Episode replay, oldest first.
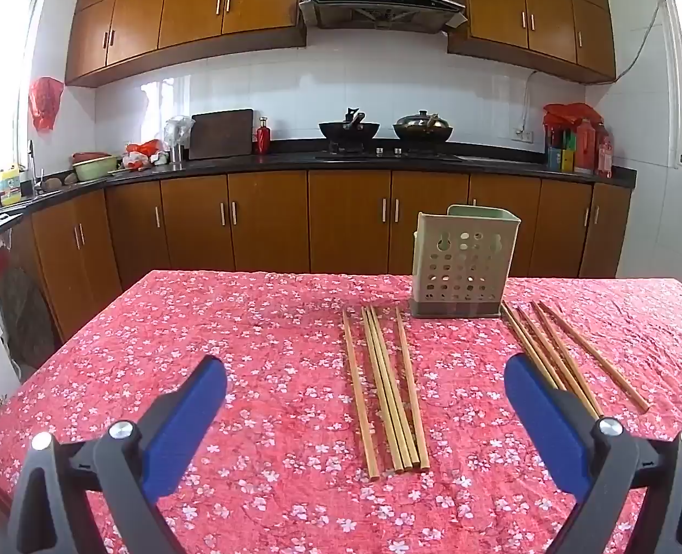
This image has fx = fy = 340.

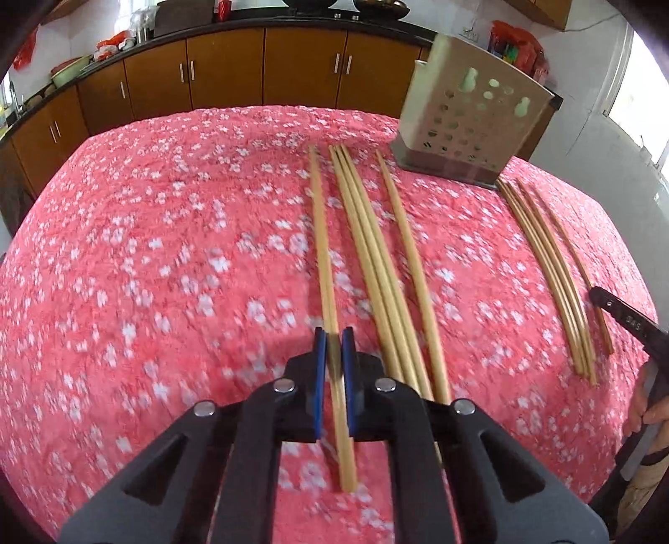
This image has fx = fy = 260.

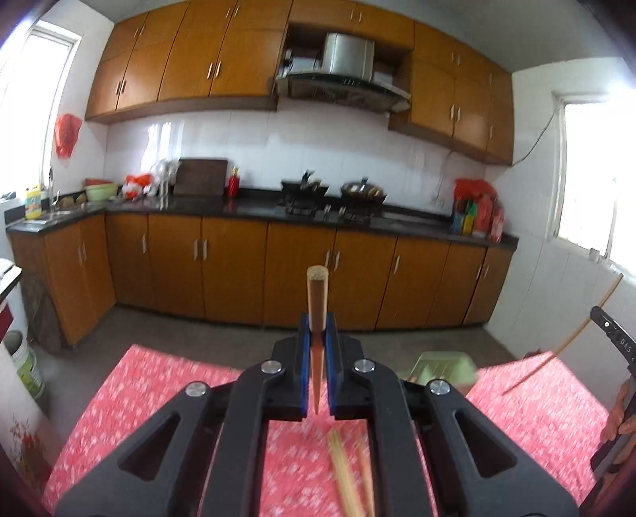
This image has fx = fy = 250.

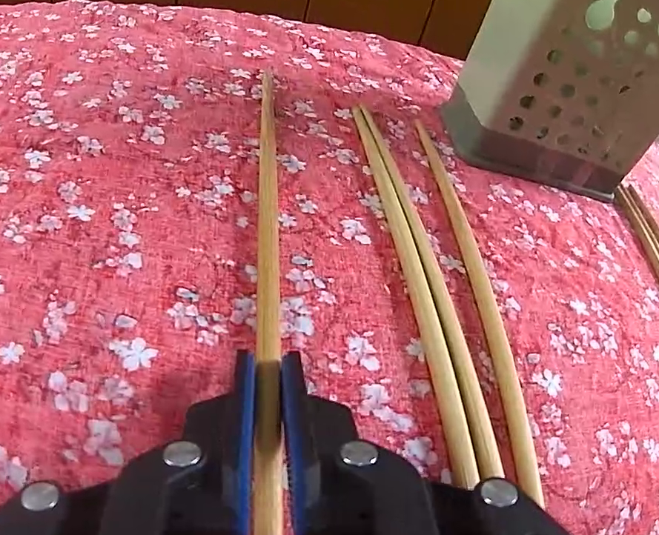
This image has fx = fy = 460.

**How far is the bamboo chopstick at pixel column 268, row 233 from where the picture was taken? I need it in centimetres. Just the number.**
15.6

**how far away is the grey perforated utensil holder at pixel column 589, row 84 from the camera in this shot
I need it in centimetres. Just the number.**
19.1

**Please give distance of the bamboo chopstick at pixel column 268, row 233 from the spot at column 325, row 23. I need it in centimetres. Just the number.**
127.6

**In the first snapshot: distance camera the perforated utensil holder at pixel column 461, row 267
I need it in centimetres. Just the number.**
40.9

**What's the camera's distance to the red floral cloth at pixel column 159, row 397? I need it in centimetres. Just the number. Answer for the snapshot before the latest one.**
30.2

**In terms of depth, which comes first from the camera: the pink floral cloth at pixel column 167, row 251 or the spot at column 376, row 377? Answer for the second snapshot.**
spot at column 376, row 377

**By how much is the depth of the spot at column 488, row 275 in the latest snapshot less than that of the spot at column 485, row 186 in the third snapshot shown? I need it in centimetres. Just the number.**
154.4

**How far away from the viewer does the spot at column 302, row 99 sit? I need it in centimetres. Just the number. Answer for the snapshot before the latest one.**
155.9

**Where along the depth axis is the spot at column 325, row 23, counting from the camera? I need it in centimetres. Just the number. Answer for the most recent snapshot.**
121.7

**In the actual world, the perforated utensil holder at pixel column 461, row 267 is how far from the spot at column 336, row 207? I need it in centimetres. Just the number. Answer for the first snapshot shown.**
114.4

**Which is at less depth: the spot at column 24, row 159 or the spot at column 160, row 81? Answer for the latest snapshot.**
spot at column 24, row 159

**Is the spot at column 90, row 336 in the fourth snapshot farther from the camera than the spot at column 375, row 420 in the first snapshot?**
No.

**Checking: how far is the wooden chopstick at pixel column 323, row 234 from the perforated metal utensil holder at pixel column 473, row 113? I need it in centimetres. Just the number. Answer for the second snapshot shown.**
17.7

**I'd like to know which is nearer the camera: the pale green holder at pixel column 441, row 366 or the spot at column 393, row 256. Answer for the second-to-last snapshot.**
pale green holder at pixel column 441, row 366

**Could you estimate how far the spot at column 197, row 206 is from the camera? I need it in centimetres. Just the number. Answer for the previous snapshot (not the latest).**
131.8

